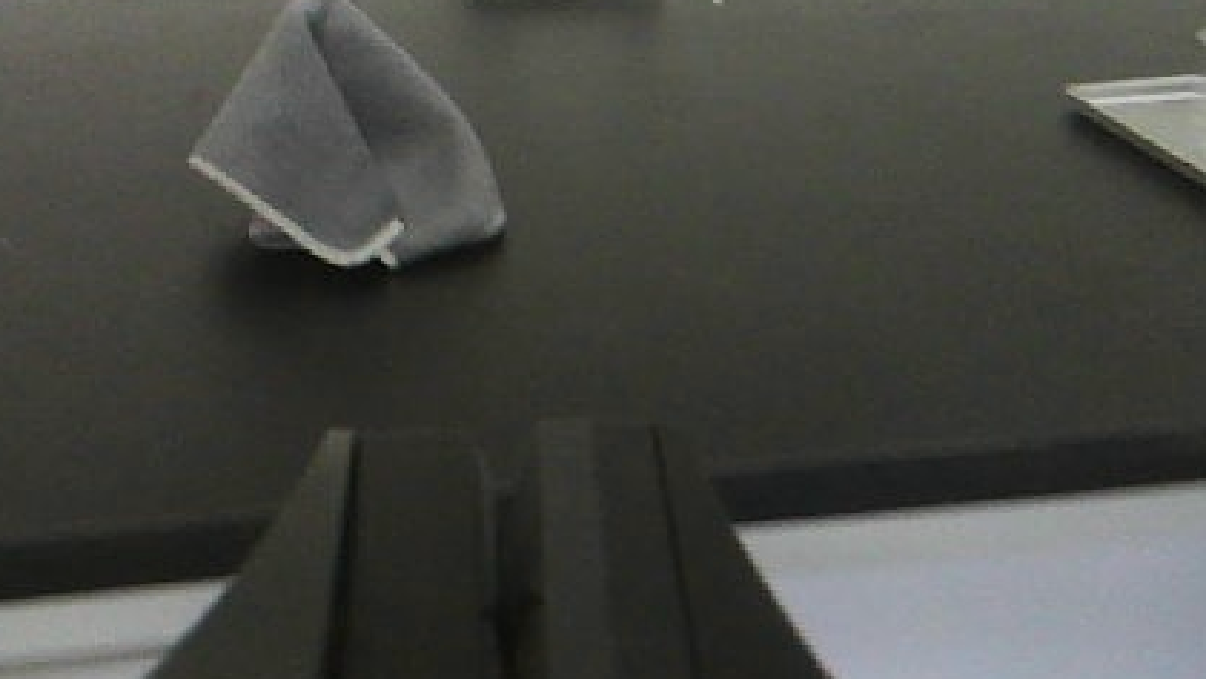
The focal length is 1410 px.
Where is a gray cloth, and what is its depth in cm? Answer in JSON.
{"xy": [353, 164], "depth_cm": 61.7}
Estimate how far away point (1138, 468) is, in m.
0.490
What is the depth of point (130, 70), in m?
0.893
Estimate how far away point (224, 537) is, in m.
0.445
